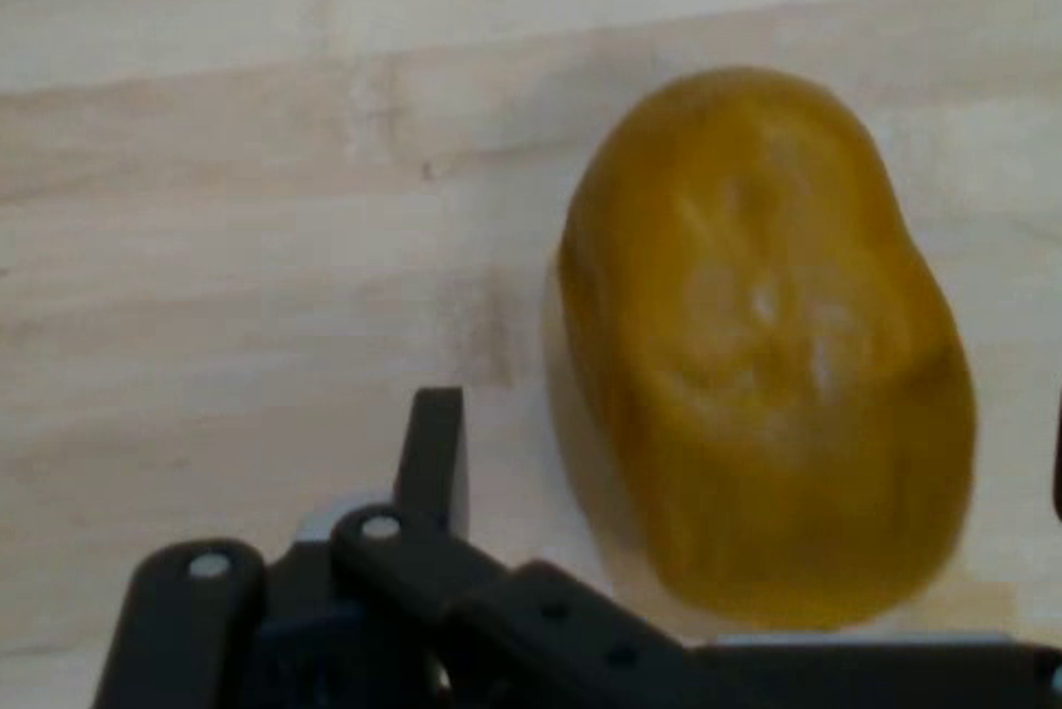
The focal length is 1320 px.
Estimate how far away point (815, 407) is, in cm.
19.8
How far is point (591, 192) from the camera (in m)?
0.227
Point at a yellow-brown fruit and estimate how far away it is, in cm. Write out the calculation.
Position in the image: (773, 372)
Edges: (659, 91), (873, 613)
Size in pixels = √((873 - 659)² + (613 - 91)²) = 564 px
Physical size ≈ 9.0 cm
Depth = focal length · physical size / size in pixels = 1320 · 9.0 / 564 = 21.1 cm
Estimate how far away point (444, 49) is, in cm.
27.6
